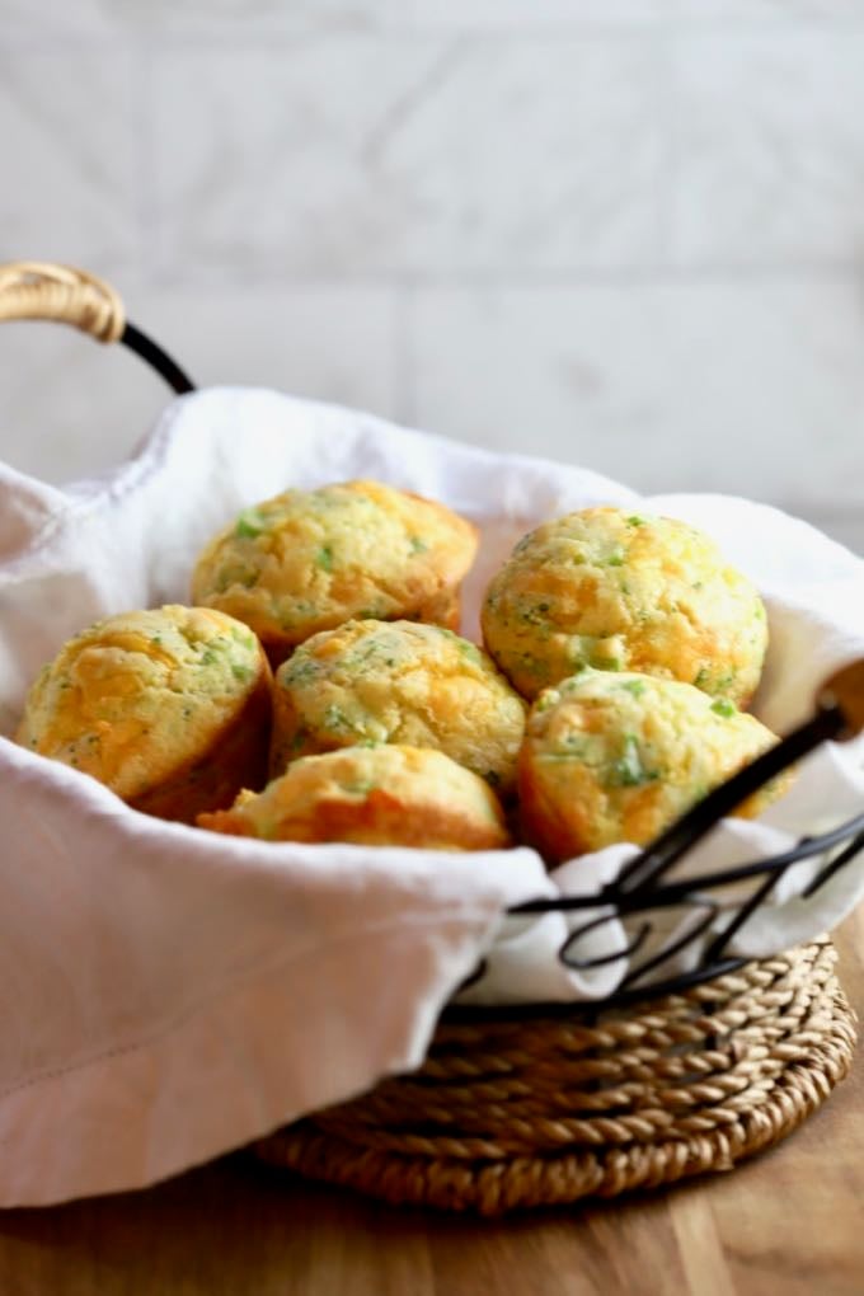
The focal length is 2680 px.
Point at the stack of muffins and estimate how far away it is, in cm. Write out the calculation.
Position in the image: (411, 689)
Opposite edges: (27, 699), (757, 672)
Size in the image = √((757 − 27)² + (699 − 672)²) = 730 px
True size ≈ 18.1 cm
Depth = focal length × true size ÷ size in the image = 2680 × 18.1 ÷ 730 = 66.4 cm
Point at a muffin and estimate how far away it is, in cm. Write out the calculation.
Position in the image: (372, 802)
Opposite edges: (201, 816), (499, 804)
Size in the image = √((499 − 201)² + (816 − 804)²) = 298 px
True size ≈ 6.6 cm
Depth = focal length × true size ÷ size in the image = 2680 × 6.6 ÷ 298 = 59.4 cm
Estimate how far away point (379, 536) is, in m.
0.736
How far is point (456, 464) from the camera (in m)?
0.839
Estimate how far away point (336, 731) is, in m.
0.642
